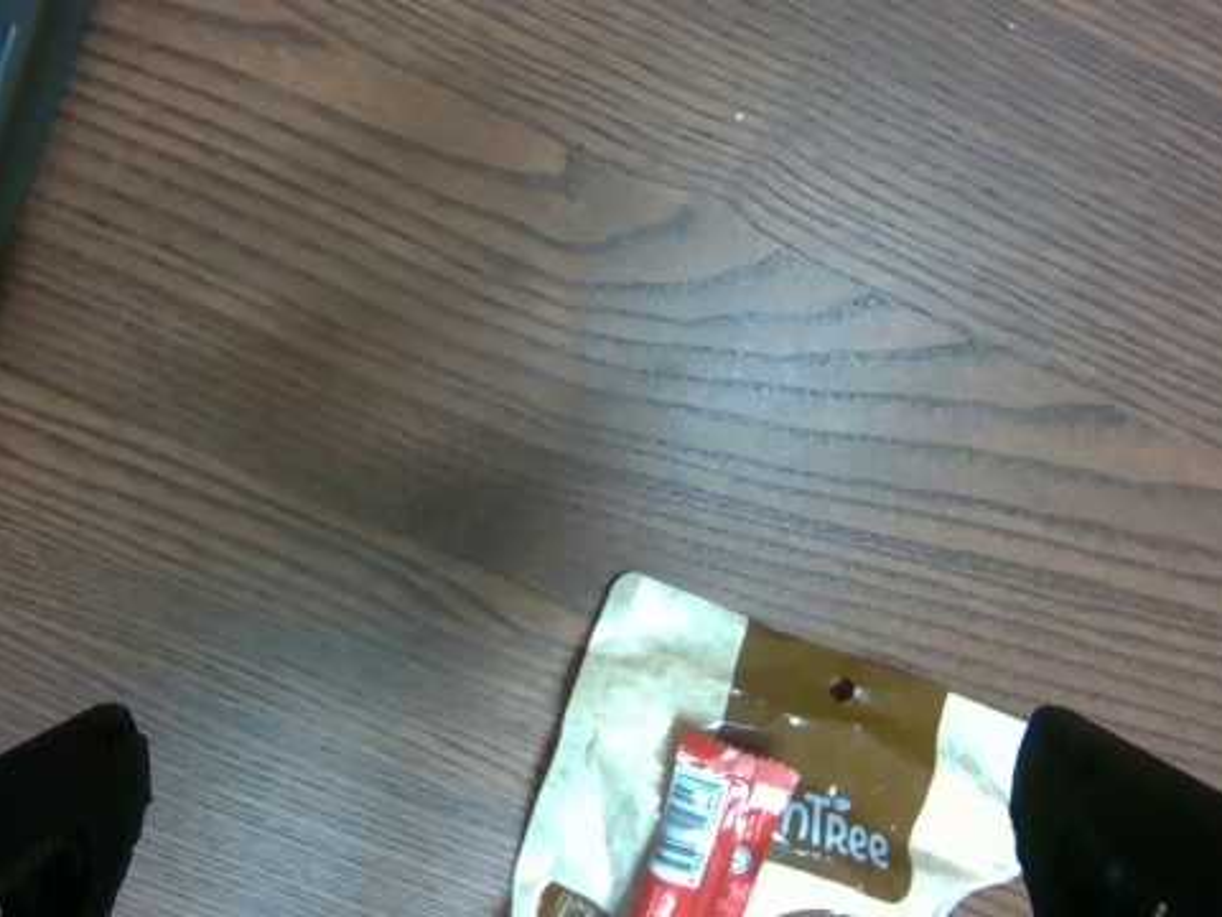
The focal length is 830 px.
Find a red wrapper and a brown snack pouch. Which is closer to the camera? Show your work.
Red wrapper: pixel (731, 788), depth: about 23.0 cm
Brown snack pouch: pixel (902, 752), depth: about 25.6 cm
Comparison: 23.0 < 25.6
Closer: red wrapper
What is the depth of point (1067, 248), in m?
0.245
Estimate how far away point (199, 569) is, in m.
0.248
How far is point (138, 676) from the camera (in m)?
0.252
